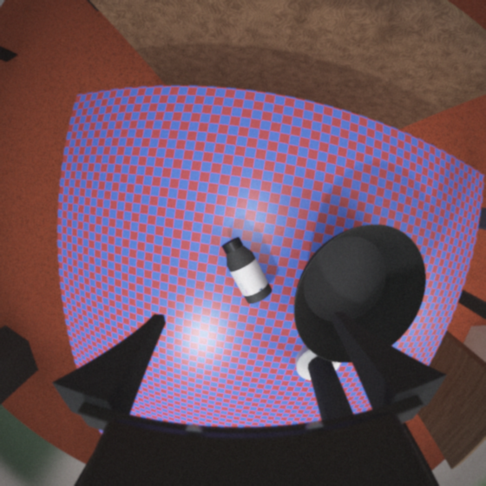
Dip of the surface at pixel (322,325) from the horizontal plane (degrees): 67°
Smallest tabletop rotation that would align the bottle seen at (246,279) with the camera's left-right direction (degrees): 62°
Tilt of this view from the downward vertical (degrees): 11°
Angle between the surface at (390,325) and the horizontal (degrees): 72°
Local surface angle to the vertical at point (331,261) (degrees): 90°
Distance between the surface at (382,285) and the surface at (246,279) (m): 0.249 m
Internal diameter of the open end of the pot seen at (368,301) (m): 0.213 m
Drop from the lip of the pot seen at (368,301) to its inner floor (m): 0.082 m
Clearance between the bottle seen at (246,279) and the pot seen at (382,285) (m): 0.040 m
